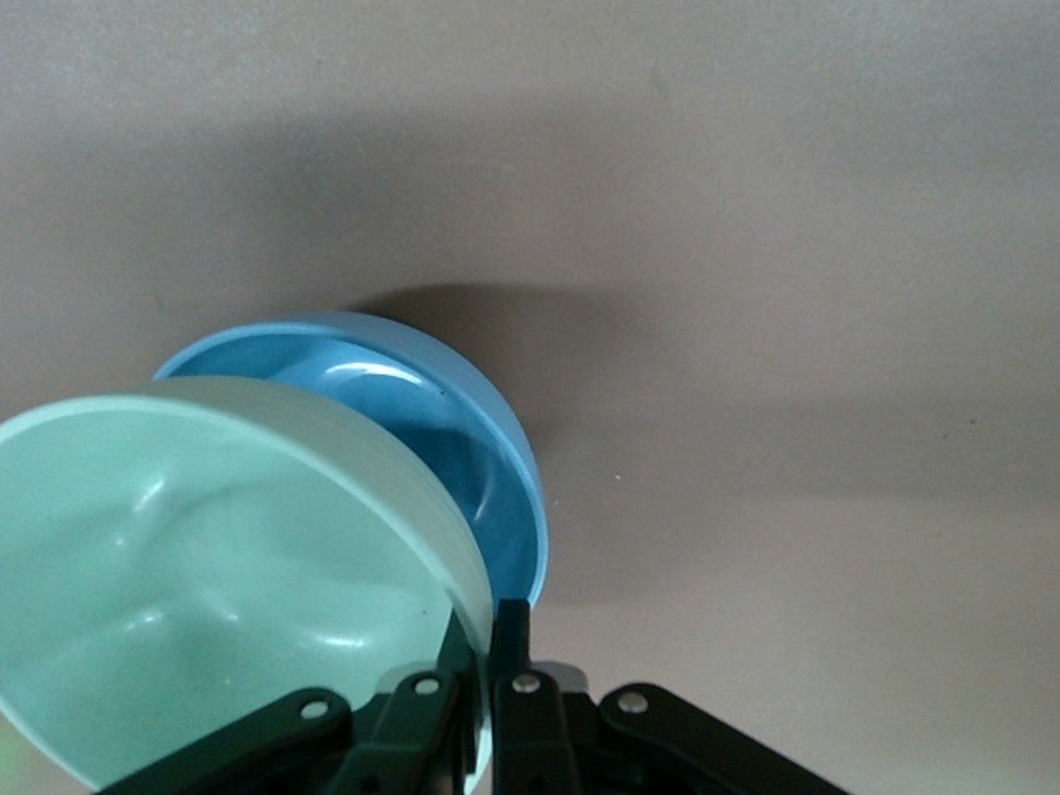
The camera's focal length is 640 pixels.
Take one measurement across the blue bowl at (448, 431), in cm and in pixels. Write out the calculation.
Actual size ≈ 10.4 cm
Edges: (249, 326), (546, 521)
Size in pixels = √((546 − 249)² + (521 − 326)²) = 355 px
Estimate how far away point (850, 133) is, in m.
0.173
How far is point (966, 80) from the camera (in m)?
0.164
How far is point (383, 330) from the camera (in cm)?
19.4
